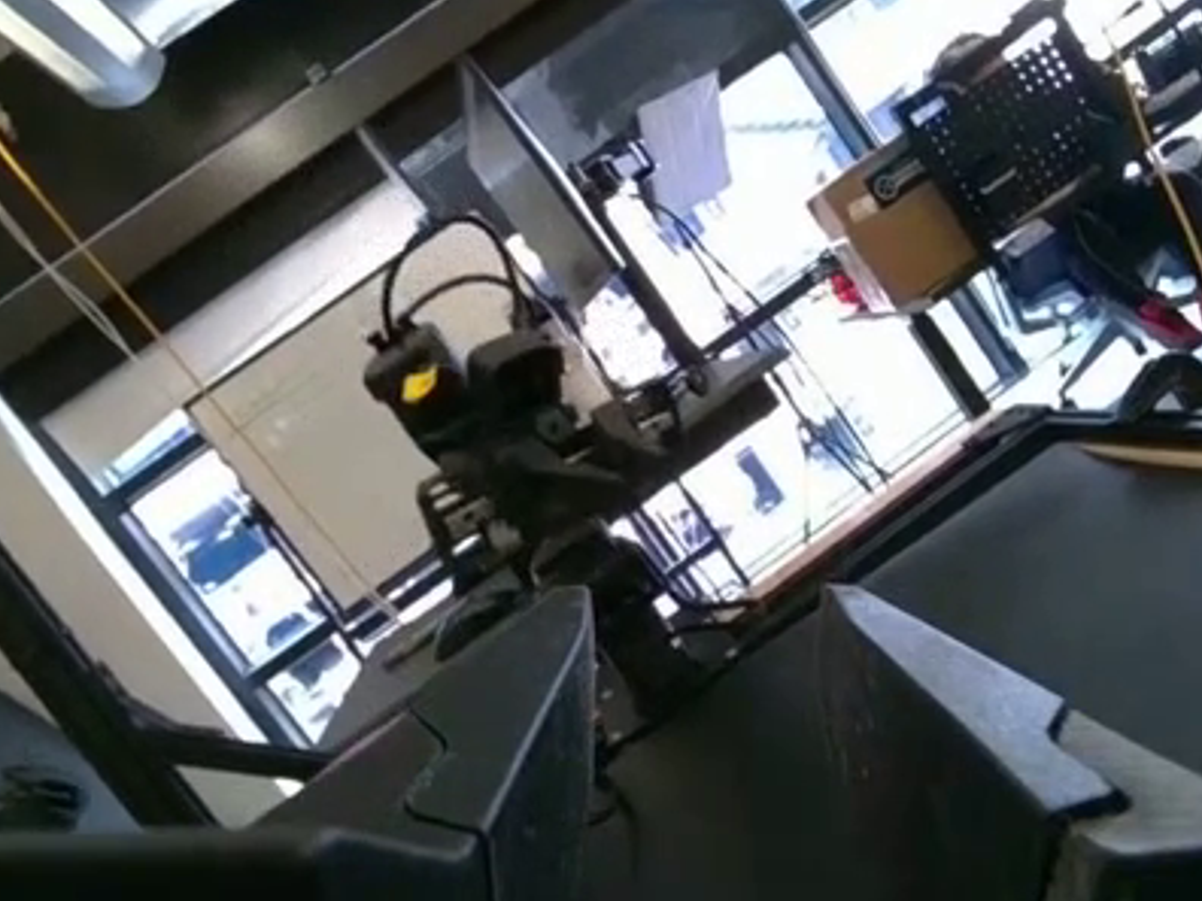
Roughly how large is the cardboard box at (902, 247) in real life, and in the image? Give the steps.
Real size ≈ 37.7 cm
Endpoints: (853, 167), (934, 299)
Size in pixels = √((934 − 853)² + (299 − 167)²) = 155 px
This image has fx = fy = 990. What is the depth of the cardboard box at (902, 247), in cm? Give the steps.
Distance from the camera = focal length × real size / size in pixels = 990 × 37.7 / 155 = 240.8 cm
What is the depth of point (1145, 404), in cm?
67.3
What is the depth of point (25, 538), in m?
3.34
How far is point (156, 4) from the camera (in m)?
3.07
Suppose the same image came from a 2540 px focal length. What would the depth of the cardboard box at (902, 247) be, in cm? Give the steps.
Distance from the camera = focal length × real size / size in pixels = 2540 × 37.7 / 155 = 617.8 cm
